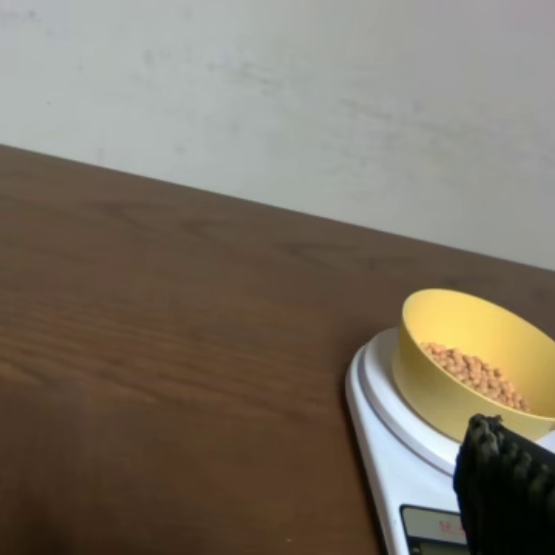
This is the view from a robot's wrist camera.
Question: State whether the yellow-green bowl at (449,318) appears left or right of the gripper.
Answer: The side of the gripper that the yellow-green bowl at (449,318) is on is the right.

Question: What is the distance between the camera and the yellow-green bowl at (449,318), in centimeters?
Answer: In this image, the depth of the yellow-green bowl at (449,318) is roughly 37 centimetres.

Question: Does the white scale at (407,452) lie on the left-hand or right-hand side of the gripper?
Answer: To reach the white scale at (407,452), the hand has to go right.

Question: Report the depth value at the white scale at (407,452). Answer in centimeters.
Answer: Seen from the camera, the white scale at (407,452) lies at a depth of 30 centimetres.

